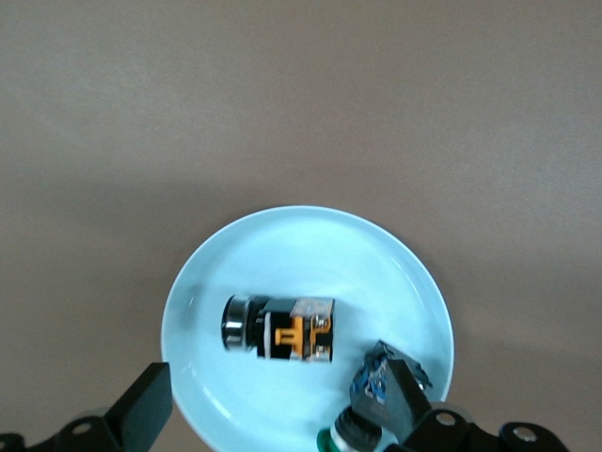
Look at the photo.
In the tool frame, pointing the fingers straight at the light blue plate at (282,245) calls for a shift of 0.004 m left and 0.046 m up.
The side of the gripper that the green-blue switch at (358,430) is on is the right.
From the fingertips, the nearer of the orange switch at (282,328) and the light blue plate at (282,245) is the orange switch.
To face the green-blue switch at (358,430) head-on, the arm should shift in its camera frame down.
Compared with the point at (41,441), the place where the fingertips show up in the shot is higher.
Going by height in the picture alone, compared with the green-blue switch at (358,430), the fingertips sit higher.
